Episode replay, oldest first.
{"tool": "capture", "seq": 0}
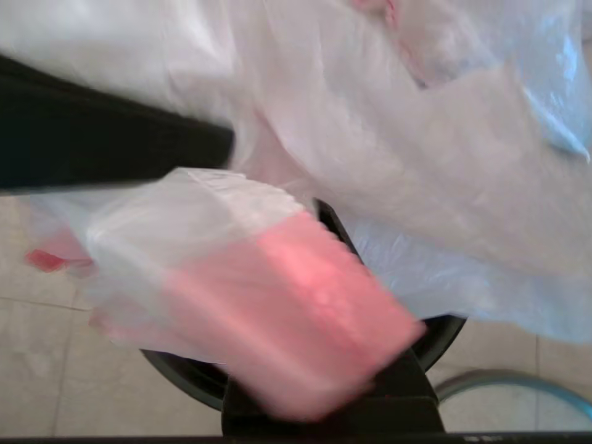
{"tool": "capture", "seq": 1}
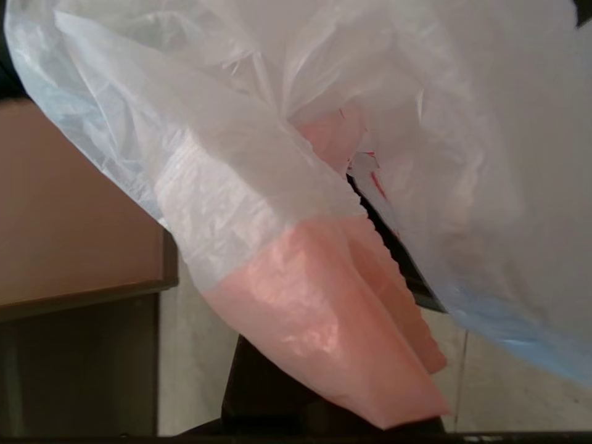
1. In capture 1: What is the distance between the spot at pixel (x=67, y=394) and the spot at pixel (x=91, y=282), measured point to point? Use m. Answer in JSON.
{"estimate_m": 0.226}
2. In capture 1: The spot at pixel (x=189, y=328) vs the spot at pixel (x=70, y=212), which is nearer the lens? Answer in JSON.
{"estimate": "spot at pixel (x=70, y=212)"}
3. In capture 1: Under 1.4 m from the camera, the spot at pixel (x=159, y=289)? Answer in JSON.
{"estimate": true}
